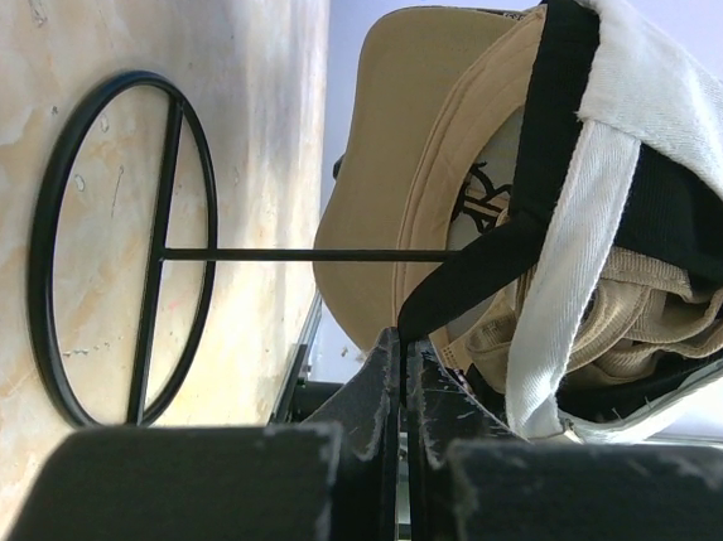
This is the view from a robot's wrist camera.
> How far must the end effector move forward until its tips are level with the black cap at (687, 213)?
about 3.1 centimetres
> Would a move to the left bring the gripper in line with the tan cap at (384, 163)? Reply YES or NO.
YES
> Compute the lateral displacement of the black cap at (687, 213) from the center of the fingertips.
right: 8.6 centimetres
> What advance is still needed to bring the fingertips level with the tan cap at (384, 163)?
about 12.8 centimetres
